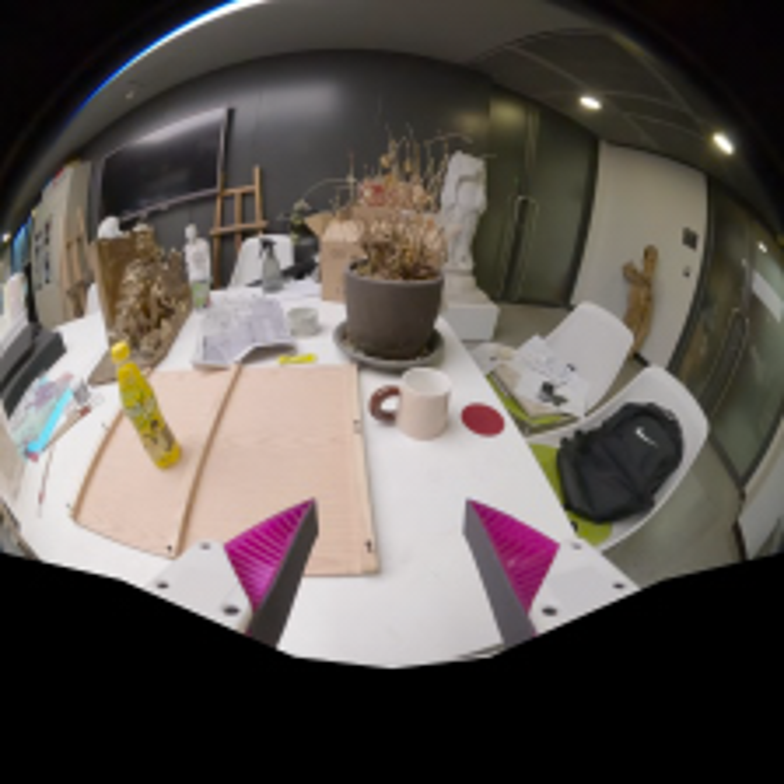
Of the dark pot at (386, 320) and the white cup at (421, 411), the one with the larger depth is the dark pot.
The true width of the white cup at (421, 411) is 10.6 cm.
